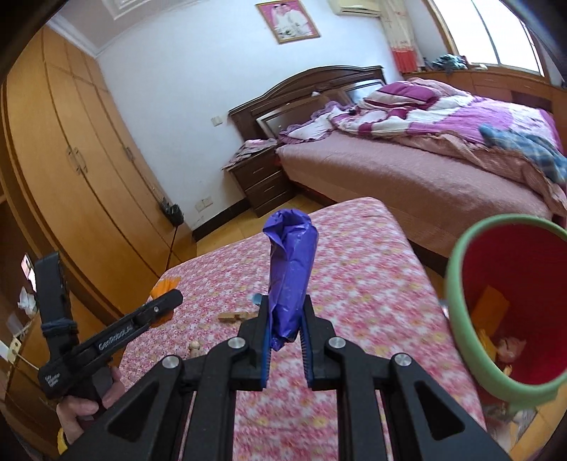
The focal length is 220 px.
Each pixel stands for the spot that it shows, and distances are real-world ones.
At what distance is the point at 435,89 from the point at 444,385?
177.8 cm

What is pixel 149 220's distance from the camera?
1.205 metres

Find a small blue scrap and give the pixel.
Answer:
(256, 299)

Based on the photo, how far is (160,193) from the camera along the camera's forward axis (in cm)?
165.7

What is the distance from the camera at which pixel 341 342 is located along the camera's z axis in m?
0.074

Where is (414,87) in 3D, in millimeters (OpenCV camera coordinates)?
(924, -1123, 1023)

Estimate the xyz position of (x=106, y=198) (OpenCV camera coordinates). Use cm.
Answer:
(-86.6, -23.5, 78.1)

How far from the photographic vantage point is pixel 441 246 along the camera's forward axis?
0.626 meters

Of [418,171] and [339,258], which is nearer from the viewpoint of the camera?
[339,258]

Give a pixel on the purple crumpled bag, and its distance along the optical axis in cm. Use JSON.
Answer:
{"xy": [291, 275], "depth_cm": 10.4}

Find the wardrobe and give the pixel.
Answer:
(71, 170)

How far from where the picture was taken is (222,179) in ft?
6.646

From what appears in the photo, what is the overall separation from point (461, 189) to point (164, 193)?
7.006 feet

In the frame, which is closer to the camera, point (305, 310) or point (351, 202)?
point (305, 310)

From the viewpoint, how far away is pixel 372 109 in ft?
4.468

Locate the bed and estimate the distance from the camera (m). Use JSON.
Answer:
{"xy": [408, 177], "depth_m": 0.646}

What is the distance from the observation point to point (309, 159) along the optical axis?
1299 millimetres

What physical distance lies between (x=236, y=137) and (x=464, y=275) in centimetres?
213.6

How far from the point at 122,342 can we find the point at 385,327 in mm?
242

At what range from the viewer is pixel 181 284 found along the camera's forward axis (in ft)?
1.508
